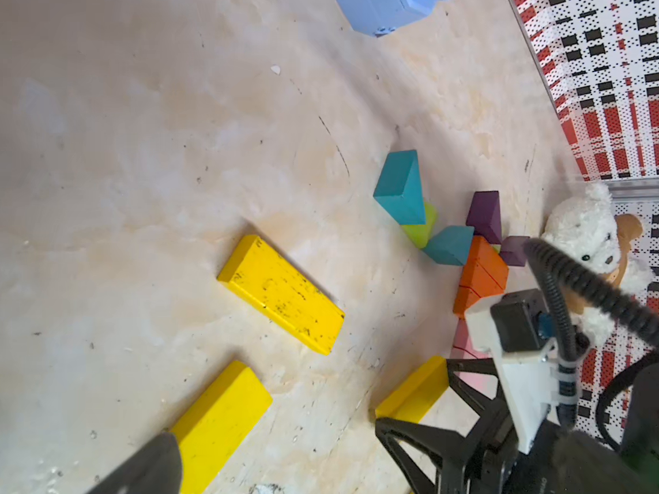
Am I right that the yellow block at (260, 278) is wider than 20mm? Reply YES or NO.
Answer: YES
